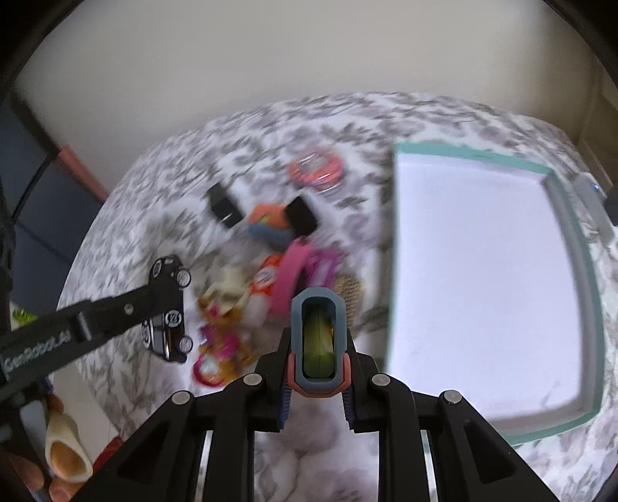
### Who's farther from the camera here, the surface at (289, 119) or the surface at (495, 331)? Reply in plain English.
The surface at (289, 119), I'd say.

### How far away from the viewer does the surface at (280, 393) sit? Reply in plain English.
I'd estimate 7.6cm.

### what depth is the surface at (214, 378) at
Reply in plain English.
Somewhere near 16.8cm.

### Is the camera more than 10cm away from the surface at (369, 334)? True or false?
true

